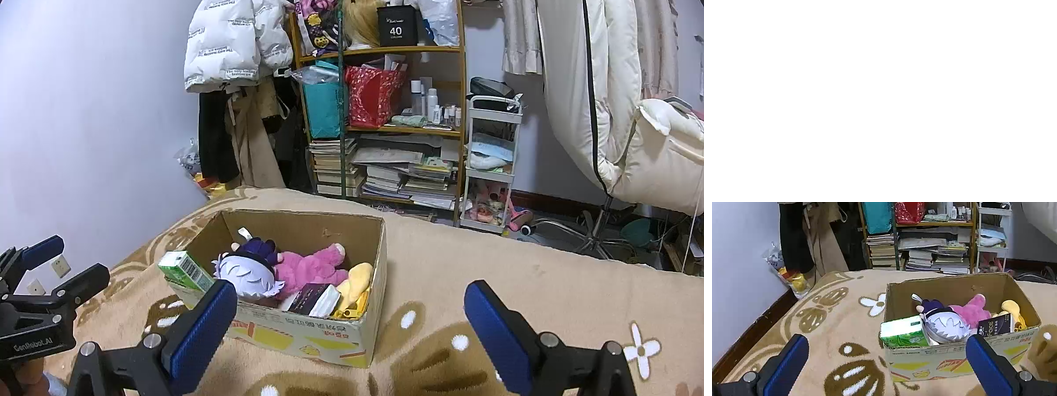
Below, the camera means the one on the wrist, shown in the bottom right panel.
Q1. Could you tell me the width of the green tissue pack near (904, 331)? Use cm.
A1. about 3.6 centimetres

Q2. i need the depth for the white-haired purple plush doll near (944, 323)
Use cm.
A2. about 25.0 centimetres

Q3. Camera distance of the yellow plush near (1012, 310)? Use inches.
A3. about 10.7 inches

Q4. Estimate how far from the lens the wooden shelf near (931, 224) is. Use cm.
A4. about 104.1 centimetres

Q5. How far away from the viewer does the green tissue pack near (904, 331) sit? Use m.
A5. about 0.216 metres

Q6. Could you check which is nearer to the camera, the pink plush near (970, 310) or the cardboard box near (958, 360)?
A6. the cardboard box

